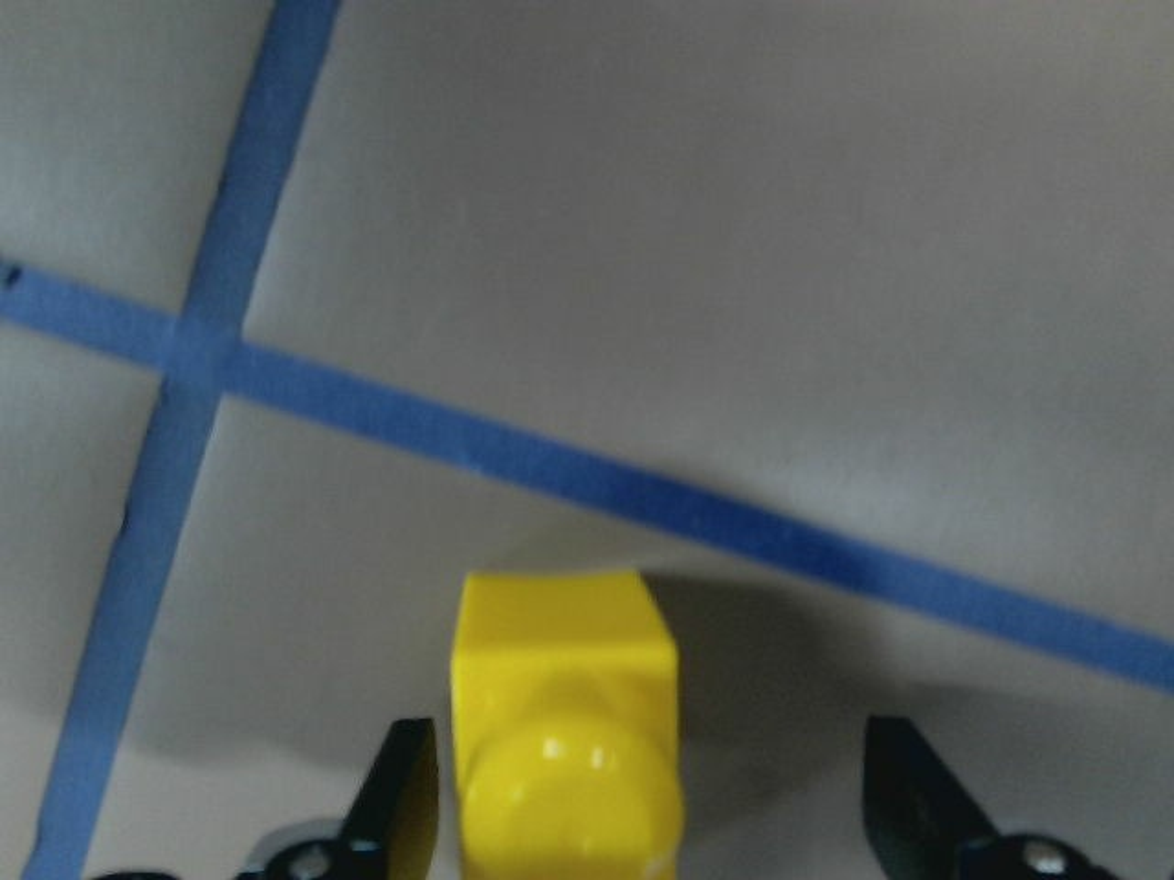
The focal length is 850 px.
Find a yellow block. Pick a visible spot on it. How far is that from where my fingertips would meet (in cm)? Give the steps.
Where the fingertips would meet: at (657, 748), depth ≈ 16.0 cm
Yellow block: at (564, 660), depth ≈ 11.6 cm
Forward = object depth - fingertip depth = 11.6 - 16.0 = -4.4 cm
Right of the fingertips ≈ -1.6 cm
Down from the fingertips ≈ -2.8 cm
Total distance = √(forward² + right² + down²) = √((-4.4)² + (-1.6)² + (-2.8)²) = 5.5 cm
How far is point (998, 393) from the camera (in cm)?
15.6
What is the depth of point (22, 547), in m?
0.15
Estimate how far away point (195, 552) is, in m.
0.15
